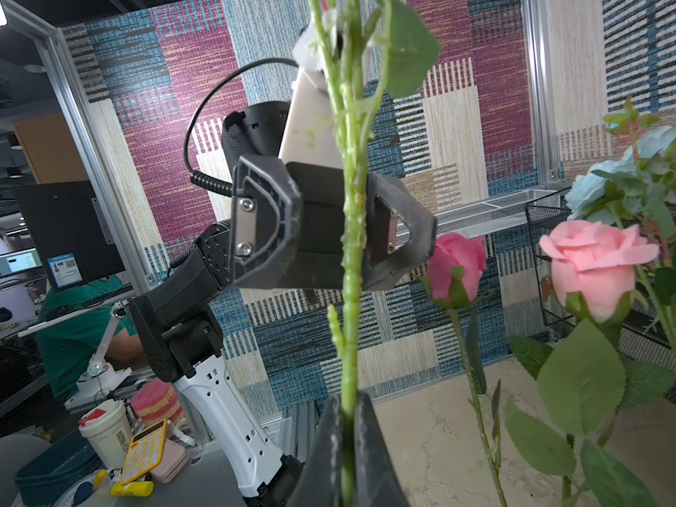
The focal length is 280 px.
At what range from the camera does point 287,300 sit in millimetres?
740

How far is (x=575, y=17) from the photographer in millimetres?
558

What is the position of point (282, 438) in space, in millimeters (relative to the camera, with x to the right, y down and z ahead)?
(-135, 423, 707)

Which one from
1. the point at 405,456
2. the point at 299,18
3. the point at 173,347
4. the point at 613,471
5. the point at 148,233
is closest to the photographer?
the point at 613,471

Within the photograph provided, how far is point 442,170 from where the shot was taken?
0.705 m

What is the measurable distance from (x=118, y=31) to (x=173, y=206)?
340 mm

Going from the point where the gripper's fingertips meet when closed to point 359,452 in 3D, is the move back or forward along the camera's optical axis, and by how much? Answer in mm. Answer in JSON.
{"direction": "back", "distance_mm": 26}

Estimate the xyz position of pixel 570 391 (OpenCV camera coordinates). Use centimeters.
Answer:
(14.7, 8.2, 17.6)

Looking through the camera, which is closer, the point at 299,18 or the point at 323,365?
the point at 299,18

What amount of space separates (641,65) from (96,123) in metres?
1.051

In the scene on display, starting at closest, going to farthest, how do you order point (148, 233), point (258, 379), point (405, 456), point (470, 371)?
1. point (470, 371)
2. point (405, 456)
3. point (148, 233)
4. point (258, 379)

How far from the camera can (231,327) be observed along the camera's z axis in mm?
741

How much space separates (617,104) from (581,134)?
0.088 metres

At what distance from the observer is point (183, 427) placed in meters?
0.837

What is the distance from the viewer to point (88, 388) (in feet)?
3.542

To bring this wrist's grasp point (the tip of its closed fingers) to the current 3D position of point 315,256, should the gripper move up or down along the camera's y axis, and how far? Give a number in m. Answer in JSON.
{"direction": "up", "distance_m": 0.048}

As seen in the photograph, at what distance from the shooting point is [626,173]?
0.279 metres

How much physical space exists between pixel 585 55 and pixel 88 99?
1030 mm

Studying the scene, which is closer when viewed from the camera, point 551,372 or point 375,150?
point 551,372

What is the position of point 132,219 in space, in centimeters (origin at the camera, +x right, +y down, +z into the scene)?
(-46.7, -7.3, 66.4)

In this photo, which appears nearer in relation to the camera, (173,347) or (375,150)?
(173,347)

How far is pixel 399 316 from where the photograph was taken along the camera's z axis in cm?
77.2

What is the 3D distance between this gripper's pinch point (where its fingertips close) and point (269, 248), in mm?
74

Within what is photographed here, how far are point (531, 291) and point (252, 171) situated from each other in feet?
2.920

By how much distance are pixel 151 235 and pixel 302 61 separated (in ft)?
2.174

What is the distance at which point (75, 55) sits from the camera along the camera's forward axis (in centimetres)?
59.2

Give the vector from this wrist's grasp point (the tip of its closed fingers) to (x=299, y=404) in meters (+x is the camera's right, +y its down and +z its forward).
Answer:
(-0.108, 0.343, 0.704)
